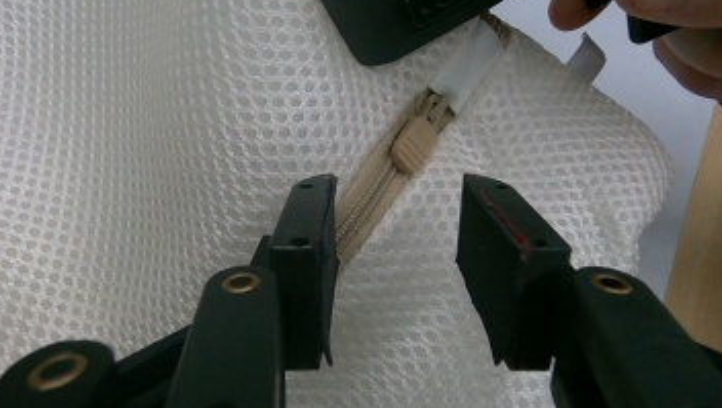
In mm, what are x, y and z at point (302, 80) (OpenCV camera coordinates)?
(-17, -35, 125)

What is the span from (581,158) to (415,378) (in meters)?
0.085

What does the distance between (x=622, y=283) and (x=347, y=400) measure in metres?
0.085

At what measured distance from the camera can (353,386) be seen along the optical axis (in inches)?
5.11

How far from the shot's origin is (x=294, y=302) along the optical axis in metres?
0.073

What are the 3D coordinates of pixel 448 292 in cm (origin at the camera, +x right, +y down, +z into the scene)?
(2.5, 2.5, 13.0)

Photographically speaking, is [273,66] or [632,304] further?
[273,66]

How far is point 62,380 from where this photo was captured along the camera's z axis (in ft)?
0.169

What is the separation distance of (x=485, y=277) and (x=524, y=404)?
5.5 centimetres

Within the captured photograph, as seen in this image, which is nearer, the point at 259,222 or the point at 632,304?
the point at 632,304

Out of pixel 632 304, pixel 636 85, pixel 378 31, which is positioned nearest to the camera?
pixel 632 304

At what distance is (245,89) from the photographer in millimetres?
126

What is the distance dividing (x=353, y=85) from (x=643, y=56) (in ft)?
0.854

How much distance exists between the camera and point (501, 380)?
0.126 m

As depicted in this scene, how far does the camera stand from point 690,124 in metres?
0.274

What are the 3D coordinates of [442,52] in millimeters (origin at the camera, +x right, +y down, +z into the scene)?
(24, -45, 131)

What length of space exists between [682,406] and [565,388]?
24 millimetres

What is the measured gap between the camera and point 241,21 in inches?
4.80

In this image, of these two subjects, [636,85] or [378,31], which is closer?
[378,31]

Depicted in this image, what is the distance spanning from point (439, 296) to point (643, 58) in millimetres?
262

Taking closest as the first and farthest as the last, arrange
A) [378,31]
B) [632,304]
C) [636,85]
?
[632,304], [378,31], [636,85]

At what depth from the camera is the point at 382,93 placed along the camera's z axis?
131mm

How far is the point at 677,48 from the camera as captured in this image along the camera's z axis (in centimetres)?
12.7
